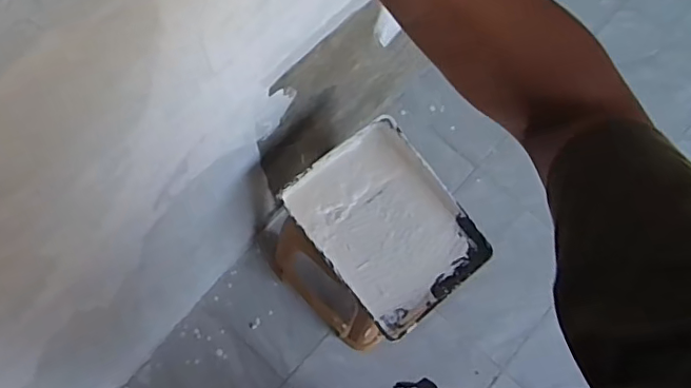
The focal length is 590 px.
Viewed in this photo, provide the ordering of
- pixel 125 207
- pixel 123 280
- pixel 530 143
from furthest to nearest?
pixel 123 280, pixel 125 207, pixel 530 143

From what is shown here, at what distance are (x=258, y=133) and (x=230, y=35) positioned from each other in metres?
0.328

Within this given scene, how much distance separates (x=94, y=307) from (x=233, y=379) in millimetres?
518

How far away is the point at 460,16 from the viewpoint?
32.7 centimetres

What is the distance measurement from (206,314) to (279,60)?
0.835 metres

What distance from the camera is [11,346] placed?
0.858m

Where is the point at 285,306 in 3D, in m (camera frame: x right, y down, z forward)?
(-0.150, 0.283, 1.480)

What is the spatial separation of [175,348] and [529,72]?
1314 mm

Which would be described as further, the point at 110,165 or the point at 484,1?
the point at 110,165

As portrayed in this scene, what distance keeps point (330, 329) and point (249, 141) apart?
0.619 metres

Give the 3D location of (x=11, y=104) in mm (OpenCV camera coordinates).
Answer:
(-295, -78, 519)

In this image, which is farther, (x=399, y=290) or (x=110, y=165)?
(x=399, y=290)

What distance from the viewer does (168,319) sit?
141.6cm

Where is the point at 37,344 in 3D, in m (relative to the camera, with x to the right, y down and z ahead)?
(-0.484, 0.236, 0.924)

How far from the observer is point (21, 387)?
985mm

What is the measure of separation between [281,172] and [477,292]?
0.598m

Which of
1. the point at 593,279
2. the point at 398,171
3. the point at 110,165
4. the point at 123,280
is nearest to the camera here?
the point at 593,279

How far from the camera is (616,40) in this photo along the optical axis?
71.63 inches

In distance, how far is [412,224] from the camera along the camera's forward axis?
1.149 m

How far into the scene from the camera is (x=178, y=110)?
76.1 cm

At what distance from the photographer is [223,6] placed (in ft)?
2.180

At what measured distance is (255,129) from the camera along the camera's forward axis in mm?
1013

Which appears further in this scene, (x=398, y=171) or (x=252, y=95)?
(x=398, y=171)
